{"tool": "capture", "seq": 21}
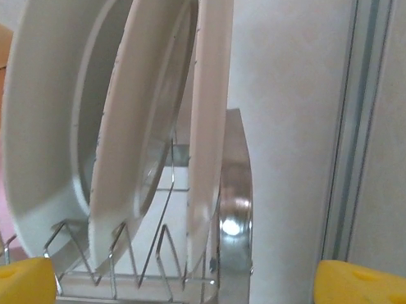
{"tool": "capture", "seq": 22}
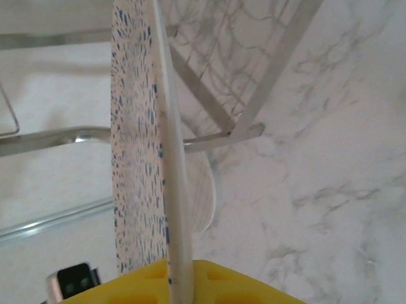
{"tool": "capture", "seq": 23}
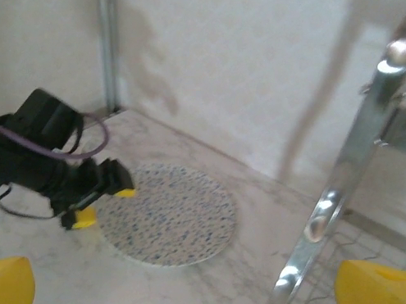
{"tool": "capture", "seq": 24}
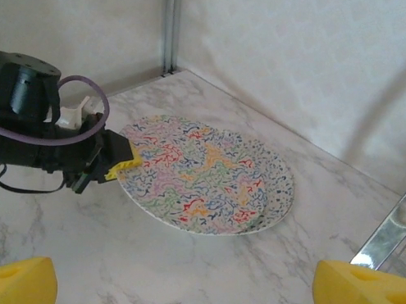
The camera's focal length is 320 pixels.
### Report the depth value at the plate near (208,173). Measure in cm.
52.5

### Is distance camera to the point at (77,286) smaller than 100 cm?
Yes.

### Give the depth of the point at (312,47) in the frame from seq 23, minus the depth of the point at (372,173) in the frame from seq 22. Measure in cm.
19.2

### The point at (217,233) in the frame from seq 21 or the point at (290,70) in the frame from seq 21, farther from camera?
point at (290,70) in the frame from seq 21

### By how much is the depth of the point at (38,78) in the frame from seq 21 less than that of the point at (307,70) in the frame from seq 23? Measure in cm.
42.3

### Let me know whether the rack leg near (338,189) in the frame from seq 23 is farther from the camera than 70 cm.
No.

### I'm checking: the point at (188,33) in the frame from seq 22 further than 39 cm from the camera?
Yes.

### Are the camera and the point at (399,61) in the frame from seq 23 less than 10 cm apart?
No.

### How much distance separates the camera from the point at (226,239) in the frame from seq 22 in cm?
61.4

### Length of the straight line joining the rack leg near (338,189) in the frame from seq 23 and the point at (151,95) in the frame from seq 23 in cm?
61.6

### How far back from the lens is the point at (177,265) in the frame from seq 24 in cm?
43.7

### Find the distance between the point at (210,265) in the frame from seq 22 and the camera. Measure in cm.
8.5

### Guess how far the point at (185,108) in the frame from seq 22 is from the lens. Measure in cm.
62.3

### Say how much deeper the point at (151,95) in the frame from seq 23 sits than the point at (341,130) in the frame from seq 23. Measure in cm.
26.6

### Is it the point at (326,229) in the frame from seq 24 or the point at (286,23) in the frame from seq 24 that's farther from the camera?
point at (286,23) in the frame from seq 24

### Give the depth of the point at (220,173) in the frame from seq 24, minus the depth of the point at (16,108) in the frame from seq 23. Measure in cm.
-17.3

